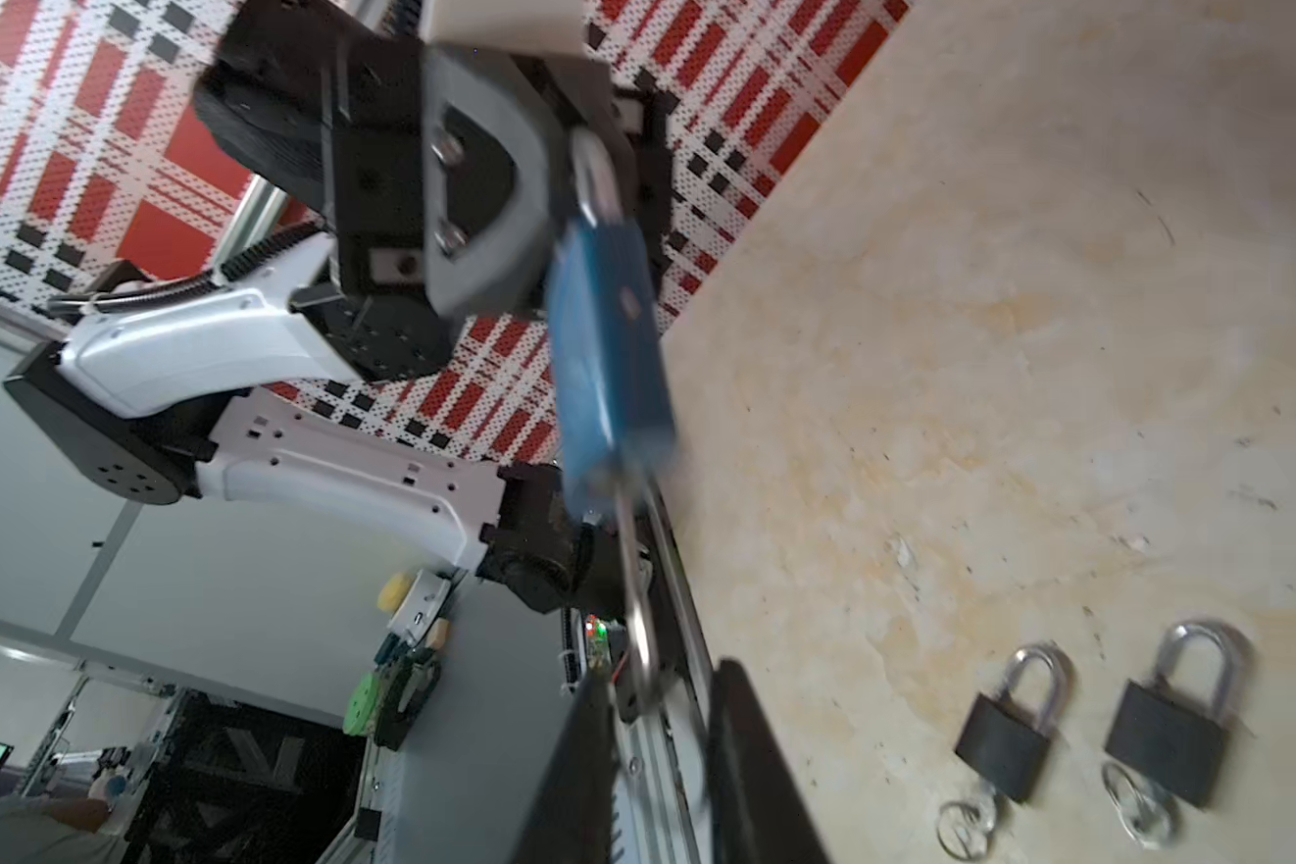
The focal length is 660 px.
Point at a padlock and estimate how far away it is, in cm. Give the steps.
Location: (1168, 738)
Opposite edges: (1153, 782), (1207, 621)
Size in pixels = √((1207 − 1153)² + (782 − 621)²) = 170 px
True size ≈ 6.1 cm
Distance = focal length × true size ÷ size in pixels = 660 × 6.1 ÷ 170 = 23.7 cm
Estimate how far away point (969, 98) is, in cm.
52.6
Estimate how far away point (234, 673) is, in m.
0.92
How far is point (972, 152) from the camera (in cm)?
49.4
